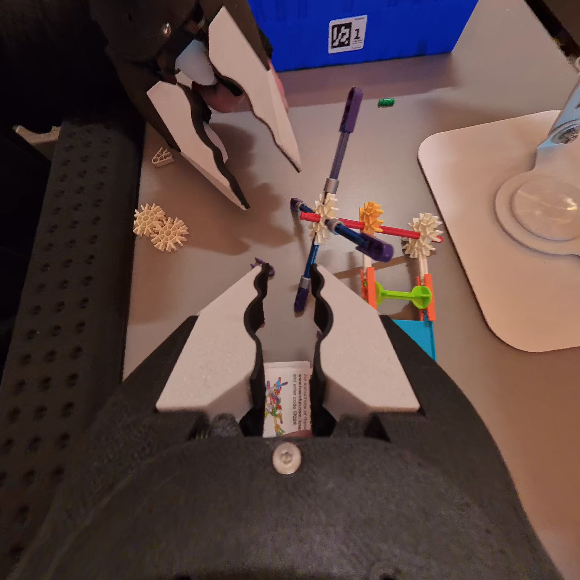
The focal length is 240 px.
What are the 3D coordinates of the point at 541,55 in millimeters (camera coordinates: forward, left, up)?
(280, -289, 270)

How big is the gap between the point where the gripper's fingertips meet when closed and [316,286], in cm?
3.4

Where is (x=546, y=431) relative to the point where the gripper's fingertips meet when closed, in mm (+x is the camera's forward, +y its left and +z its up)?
(20, -182, -116)

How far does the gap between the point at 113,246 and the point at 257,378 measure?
24.2 centimetres

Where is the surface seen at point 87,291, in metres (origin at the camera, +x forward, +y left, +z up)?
(0.219, 0.182, -0.001)

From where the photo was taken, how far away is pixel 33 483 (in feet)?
0.576

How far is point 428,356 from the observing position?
77 millimetres

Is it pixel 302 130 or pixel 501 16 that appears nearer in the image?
pixel 302 130

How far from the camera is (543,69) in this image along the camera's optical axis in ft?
0.899

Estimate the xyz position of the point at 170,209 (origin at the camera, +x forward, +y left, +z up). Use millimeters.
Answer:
(266, 130, 88)

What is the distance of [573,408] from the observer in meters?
0.175

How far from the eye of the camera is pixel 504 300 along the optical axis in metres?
0.200

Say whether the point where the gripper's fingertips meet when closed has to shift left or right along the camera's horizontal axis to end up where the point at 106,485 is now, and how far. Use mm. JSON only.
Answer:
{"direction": "left", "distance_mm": 37}

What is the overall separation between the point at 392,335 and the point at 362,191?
205mm

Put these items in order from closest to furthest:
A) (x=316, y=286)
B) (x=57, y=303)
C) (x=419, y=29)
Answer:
(x=316, y=286) → (x=57, y=303) → (x=419, y=29)

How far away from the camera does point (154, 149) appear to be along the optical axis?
296mm

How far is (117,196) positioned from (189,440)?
286 millimetres

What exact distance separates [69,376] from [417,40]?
0.497 meters

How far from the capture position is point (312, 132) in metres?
0.280

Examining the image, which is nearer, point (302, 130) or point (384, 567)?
point (384, 567)

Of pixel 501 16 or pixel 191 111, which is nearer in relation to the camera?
pixel 191 111

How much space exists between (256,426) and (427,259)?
200 mm

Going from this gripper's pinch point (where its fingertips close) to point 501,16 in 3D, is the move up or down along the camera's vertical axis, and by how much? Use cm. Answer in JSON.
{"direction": "up", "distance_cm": 32.9}

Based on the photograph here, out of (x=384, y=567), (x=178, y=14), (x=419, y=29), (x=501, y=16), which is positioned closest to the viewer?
(x=384, y=567)

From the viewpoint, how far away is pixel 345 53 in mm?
295

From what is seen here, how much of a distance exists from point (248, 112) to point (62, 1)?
0.584 ft

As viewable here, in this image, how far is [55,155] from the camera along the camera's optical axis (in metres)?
0.277
